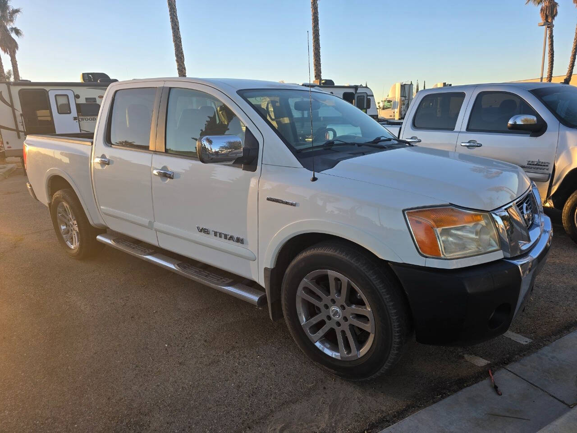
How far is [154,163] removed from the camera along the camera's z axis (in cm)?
343

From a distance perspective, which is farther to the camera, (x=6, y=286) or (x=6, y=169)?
(x=6, y=169)

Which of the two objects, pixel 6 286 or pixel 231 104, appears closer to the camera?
pixel 231 104

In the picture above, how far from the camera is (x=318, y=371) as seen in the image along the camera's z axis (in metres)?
2.74

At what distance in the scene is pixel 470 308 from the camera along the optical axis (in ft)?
6.93

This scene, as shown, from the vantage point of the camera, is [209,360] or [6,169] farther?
[6,169]

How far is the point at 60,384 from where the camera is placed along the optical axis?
2654mm

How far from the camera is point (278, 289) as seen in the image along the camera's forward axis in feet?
9.36

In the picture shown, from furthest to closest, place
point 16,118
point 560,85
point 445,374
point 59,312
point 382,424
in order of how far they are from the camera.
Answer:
point 16,118 > point 560,85 > point 59,312 > point 445,374 > point 382,424

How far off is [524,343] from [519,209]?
105cm

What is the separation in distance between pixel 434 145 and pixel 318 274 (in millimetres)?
3852

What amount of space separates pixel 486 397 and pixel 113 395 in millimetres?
2236

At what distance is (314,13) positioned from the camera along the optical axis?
16047 millimetres

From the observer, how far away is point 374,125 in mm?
3727

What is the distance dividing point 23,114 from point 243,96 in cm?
1242

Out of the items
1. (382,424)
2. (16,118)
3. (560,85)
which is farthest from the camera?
(16,118)

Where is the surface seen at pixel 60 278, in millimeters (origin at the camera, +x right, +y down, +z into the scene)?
(-2391, 654, 4316)

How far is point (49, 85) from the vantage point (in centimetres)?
1272

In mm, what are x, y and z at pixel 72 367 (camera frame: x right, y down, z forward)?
(-1478, 1036, 2824)

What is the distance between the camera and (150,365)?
2852mm

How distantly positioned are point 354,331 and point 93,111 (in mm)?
13814

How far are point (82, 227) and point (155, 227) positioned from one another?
1.48 metres

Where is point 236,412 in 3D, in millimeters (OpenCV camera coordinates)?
(-301, 1134, 2387)
